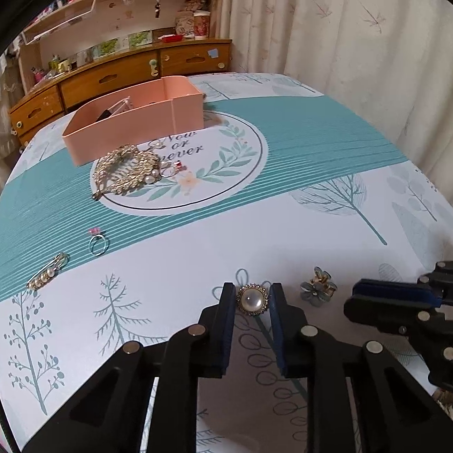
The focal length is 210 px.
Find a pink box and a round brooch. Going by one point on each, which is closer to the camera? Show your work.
Pink box: at (167, 104), depth ≈ 19.2 cm
Round brooch: at (250, 296), depth ≈ 12.9 cm
Depths: 12.9 < 19.2
Answer: round brooch
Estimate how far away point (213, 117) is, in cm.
25.9
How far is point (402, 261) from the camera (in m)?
0.156
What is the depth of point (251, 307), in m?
0.126
